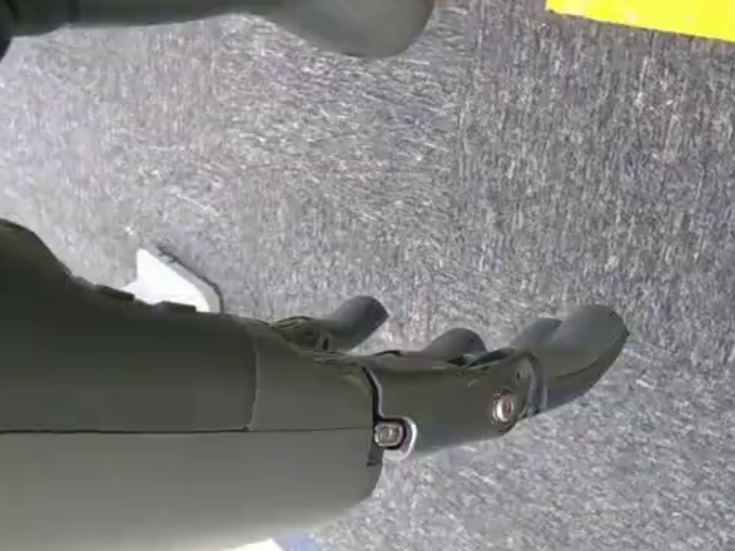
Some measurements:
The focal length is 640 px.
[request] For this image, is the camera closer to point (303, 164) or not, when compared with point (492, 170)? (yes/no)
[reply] No.
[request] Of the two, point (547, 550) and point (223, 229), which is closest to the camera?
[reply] point (547, 550)
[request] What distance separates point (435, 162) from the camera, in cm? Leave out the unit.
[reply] 86.2
